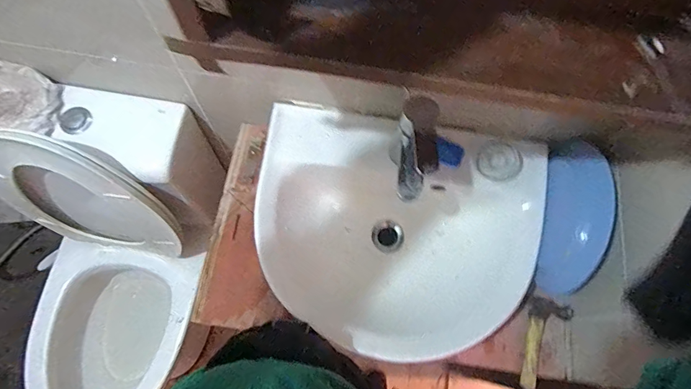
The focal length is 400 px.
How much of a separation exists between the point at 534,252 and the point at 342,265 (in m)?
0.328

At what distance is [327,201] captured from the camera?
767 mm

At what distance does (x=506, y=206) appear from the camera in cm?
70.7

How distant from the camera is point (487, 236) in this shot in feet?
2.344

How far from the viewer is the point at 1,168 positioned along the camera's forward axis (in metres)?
0.689

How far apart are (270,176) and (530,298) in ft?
1.643

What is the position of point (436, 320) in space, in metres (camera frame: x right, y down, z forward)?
(0.149, 0.205, 0.646)

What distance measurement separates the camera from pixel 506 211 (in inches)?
27.73

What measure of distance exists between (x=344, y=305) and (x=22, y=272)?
103.8cm

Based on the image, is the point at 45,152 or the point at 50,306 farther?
the point at 50,306

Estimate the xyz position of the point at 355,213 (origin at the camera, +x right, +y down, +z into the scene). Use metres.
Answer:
(0.020, 0.038, 0.794)

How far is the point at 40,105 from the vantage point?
71.7 cm

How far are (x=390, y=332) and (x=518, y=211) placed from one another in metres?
0.304

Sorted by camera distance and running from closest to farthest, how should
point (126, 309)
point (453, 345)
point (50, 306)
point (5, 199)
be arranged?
point (453, 345) → point (50, 306) → point (126, 309) → point (5, 199)

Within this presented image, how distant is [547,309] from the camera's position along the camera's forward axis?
686 mm

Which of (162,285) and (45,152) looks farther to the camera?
(162,285)

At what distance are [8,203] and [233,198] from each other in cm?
94.4

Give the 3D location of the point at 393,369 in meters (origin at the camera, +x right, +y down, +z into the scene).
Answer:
(0.160, 0.583, 1.320)

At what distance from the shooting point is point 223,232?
72.8 cm

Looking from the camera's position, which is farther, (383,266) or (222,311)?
(383,266)

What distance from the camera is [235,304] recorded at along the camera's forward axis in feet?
2.243

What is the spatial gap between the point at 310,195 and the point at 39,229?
1.032 m

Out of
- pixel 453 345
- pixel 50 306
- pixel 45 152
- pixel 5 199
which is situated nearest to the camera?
pixel 453 345
